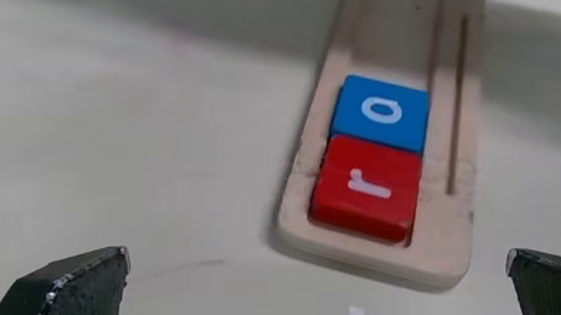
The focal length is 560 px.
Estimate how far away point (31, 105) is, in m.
0.195
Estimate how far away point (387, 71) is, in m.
0.212
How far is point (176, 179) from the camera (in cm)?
18.3
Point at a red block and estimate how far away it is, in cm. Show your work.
Location: (368, 186)
Edge pixels: (319, 176), (415, 201)
Apparent size = √((415 − 319)² + (201 − 176)²) = 99 px
Real size ≈ 2.9 cm
Distance = focal length × real size ÷ apparent size = 560 × 2.9 ÷ 99 = 16.4 cm
